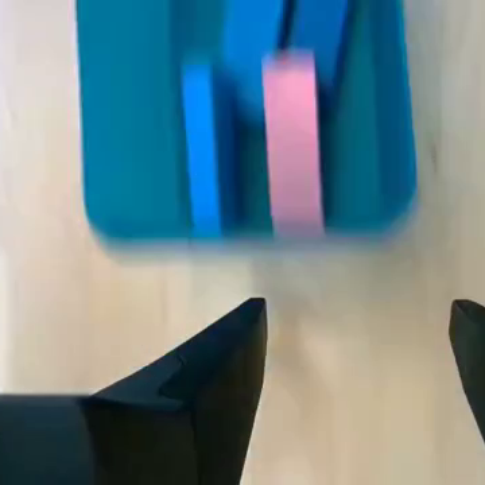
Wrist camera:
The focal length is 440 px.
the pink bar in-plane end effector correction ... left: 0.02 m and up: 0.03 m
